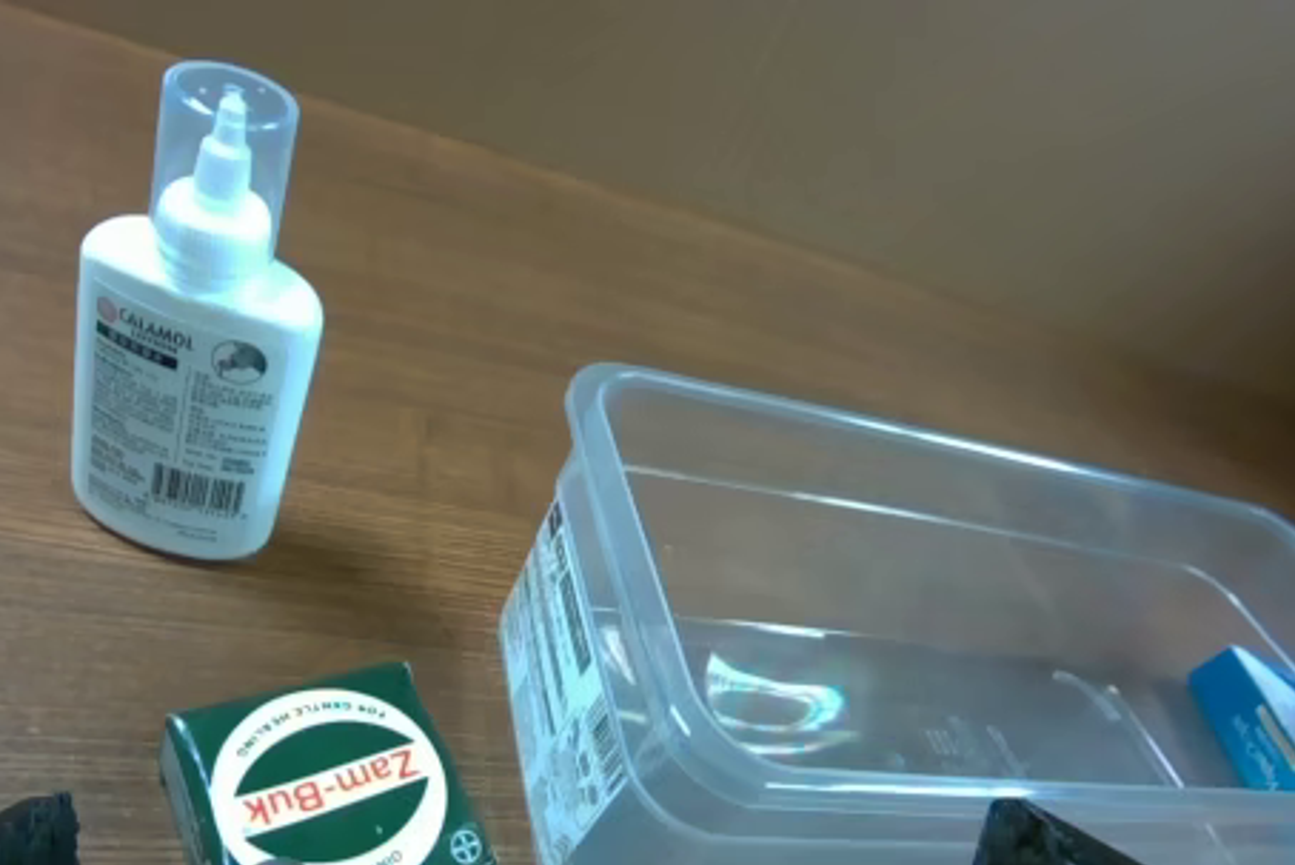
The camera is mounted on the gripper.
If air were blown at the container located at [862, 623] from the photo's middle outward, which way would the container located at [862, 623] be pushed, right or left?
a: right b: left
a
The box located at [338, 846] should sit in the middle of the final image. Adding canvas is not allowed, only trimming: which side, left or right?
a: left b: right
b
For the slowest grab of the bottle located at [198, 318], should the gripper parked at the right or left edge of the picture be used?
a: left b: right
b
